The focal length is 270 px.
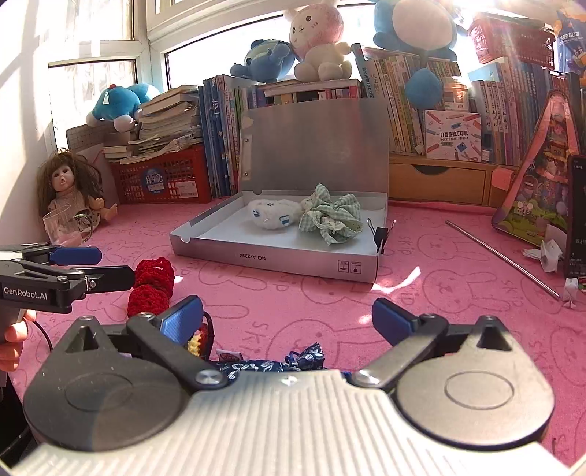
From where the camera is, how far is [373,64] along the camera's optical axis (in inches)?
18.87

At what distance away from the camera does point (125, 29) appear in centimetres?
64.9

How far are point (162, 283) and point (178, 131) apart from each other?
0.444m

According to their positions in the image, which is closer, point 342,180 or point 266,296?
point 266,296

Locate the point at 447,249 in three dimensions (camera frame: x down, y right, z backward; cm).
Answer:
(2.3, 22.2, -33.9)

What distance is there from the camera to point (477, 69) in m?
0.429

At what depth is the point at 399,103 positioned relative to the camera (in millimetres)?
497

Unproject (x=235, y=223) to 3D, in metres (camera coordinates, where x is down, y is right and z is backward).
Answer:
(-0.019, -0.100, -0.490)

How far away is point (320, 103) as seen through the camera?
502mm

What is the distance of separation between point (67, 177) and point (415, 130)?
82.6 cm

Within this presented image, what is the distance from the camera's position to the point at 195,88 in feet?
1.801

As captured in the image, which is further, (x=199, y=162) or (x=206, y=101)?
(x=199, y=162)

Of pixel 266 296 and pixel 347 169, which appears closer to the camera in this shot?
pixel 266 296

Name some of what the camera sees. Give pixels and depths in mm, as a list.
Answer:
- red scrunchie (152, 287): 260 mm
- thin metal rod (501, 255): 294 mm

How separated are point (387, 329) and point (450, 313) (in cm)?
17.8

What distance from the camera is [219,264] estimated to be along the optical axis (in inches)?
14.32

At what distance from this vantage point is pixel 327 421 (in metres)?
0.042

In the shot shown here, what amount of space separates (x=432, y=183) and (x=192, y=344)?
0.488 metres
